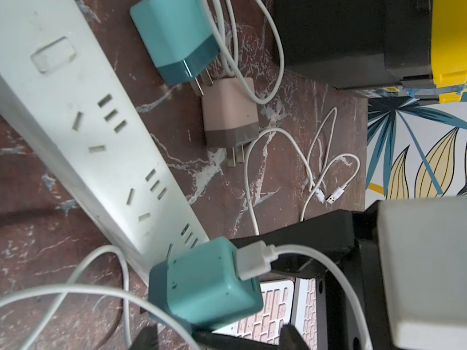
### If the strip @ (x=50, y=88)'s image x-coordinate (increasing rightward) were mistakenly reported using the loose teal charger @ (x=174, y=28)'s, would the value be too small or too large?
Too large.

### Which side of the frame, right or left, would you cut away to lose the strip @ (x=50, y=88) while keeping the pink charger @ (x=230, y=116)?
Left.

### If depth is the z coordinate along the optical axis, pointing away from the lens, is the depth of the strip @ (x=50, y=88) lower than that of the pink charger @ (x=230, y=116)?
Yes.

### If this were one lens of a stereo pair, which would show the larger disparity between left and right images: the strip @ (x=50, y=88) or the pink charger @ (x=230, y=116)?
The strip.

